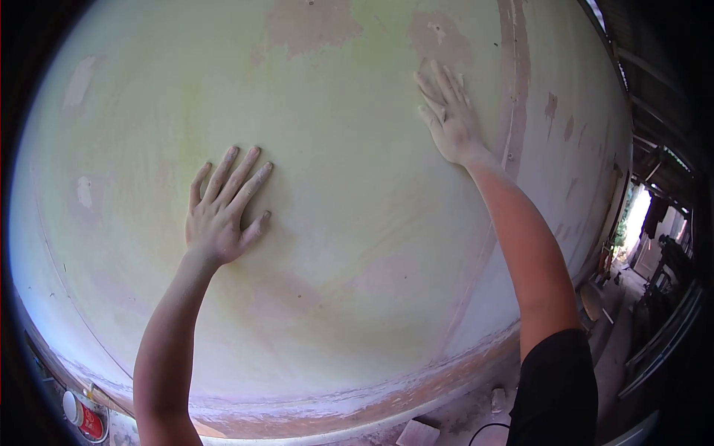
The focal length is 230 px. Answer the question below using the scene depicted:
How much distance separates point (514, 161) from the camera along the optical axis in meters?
0.449

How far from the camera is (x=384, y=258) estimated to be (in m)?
0.444

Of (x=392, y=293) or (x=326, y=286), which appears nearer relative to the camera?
(x=326, y=286)

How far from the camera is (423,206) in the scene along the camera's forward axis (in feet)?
1.355

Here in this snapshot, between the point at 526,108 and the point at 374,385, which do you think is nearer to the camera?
the point at 526,108

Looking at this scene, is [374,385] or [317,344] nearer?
[317,344]

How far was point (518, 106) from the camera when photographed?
385mm

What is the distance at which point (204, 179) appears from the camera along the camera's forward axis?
0.264 m

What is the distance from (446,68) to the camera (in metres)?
0.295

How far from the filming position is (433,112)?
1.053 feet

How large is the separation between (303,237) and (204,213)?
165 millimetres

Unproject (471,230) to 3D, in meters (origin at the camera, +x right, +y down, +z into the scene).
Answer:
(0.258, 0.000, 0.491)

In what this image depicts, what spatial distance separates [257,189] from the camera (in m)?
0.286

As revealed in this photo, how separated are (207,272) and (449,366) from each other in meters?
1.095

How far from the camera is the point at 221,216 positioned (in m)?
0.273

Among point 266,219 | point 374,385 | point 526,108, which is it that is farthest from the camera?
point 374,385

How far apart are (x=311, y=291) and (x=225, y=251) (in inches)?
7.41

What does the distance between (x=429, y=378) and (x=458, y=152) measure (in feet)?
3.399

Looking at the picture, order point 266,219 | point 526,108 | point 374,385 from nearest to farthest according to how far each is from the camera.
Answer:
point 266,219 → point 526,108 → point 374,385

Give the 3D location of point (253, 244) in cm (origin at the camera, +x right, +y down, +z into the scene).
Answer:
(-16.4, 2.2, 31.9)

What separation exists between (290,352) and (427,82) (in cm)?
63.1

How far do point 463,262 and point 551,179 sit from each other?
511 mm

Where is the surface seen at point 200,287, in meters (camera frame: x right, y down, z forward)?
(-0.226, 0.081, 0.255)
